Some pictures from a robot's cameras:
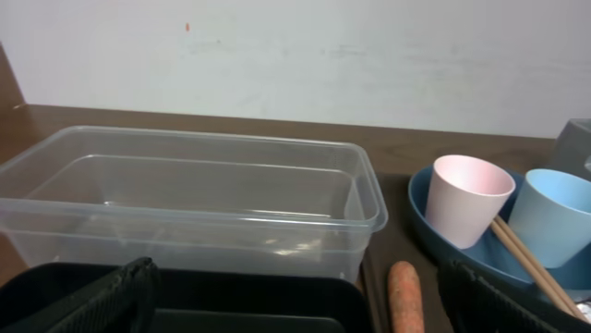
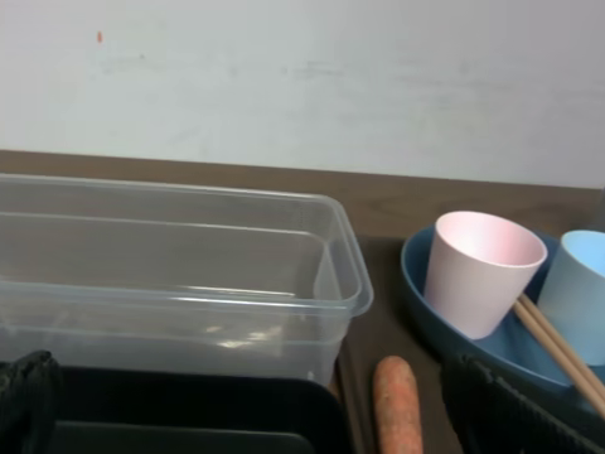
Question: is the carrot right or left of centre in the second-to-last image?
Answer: right

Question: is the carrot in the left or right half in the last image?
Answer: right

